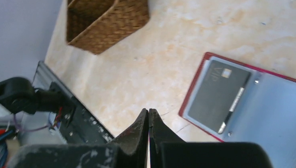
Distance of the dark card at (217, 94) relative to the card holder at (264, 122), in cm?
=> roughly 6.2 centimeters
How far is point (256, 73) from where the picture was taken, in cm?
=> roughly 19.9 centimeters
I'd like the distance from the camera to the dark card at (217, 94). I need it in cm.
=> roughly 22.4 centimeters
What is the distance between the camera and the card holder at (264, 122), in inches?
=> roughly 7.3 inches
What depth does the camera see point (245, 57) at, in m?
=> roughly 0.217 meters
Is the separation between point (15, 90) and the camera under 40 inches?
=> yes
